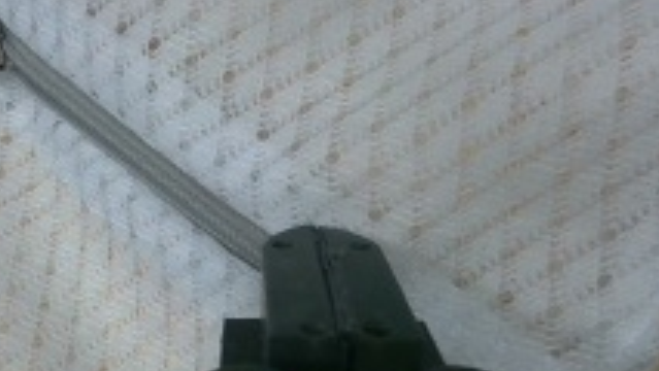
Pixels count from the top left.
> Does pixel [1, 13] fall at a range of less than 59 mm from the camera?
nope
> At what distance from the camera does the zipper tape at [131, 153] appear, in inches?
It's roughly 4.7 in from the lens.
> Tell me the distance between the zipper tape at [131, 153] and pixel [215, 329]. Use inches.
The distance is about 1.4 in.
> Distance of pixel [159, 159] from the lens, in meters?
0.119 m from the camera.
